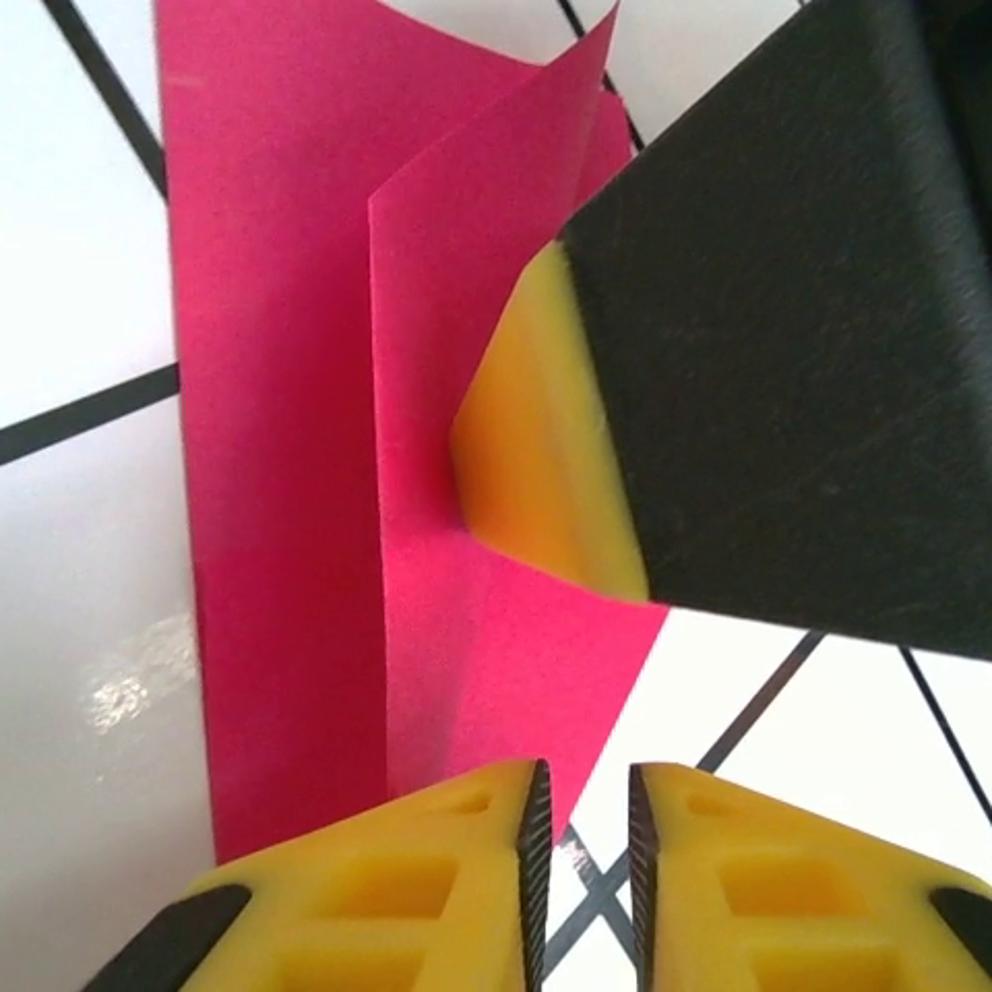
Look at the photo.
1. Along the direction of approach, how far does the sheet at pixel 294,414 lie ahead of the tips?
roughly 43mm
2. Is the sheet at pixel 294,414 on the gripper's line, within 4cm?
no
